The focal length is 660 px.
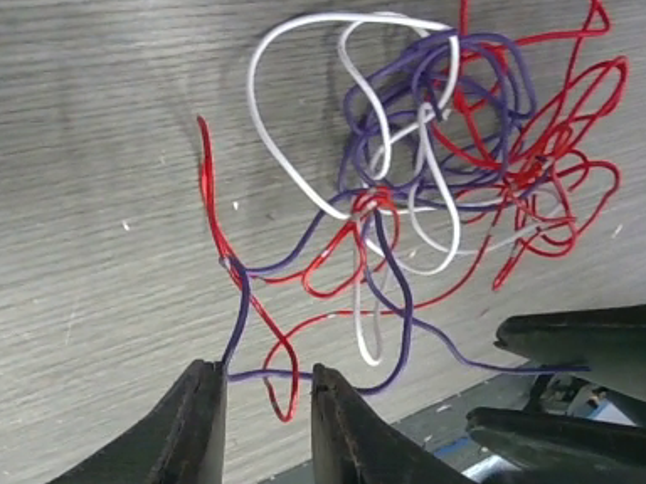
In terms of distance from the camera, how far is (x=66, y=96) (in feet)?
0.493

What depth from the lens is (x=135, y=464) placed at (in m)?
0.083

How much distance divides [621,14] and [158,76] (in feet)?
0.585

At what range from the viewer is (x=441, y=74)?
0.641 feet

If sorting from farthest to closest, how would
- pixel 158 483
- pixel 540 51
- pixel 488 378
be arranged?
pixel 488 378 > pixel 540 51 > pixel 158 483

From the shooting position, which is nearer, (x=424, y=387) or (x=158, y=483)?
(x=158, y=483)

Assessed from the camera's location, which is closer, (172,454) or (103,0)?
(172,454)

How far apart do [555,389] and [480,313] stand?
0.159 meters

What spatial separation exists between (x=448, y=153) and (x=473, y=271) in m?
0.087

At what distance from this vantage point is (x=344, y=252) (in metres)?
0.244

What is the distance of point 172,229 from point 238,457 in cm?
14.2

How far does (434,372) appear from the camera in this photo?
349 mm

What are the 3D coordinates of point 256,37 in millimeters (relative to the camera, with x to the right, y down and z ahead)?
(-17, -51, 170)

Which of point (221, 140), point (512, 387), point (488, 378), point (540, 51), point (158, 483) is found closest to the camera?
point (158, 483)

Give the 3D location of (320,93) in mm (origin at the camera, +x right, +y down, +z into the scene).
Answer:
(-1, -42, 193)

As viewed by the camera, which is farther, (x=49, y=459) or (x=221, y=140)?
(x=49, y=459)

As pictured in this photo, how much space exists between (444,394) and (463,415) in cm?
4.4

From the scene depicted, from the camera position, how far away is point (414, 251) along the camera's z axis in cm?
26.9

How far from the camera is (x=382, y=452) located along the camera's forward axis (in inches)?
3.52

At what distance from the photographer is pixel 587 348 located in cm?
19.9

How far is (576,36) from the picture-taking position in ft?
0.770

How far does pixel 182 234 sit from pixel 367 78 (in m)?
0.071

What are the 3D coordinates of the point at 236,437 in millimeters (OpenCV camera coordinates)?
(-38, 85, 279)
